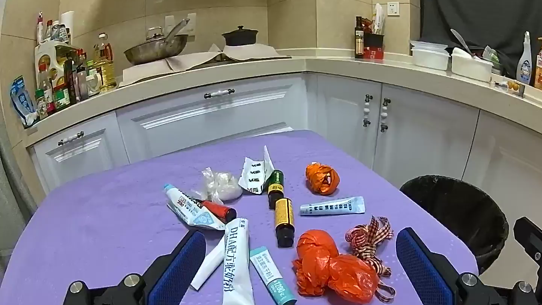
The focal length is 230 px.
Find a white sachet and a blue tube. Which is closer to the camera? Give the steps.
White sachet: at (236, 273), depth ~ 19.9 cm
Blue tube: at (332, 206), depth ~ 30.6 cm
Depths: 19.9 < 30.6
Answer: white sachet
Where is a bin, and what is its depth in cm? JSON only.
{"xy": [456, 213], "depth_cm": 50.6}
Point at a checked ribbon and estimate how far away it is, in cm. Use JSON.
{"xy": [366, 239], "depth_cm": 24.0}
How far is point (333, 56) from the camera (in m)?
1.112
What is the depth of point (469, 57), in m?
0.582
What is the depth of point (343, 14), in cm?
105.1
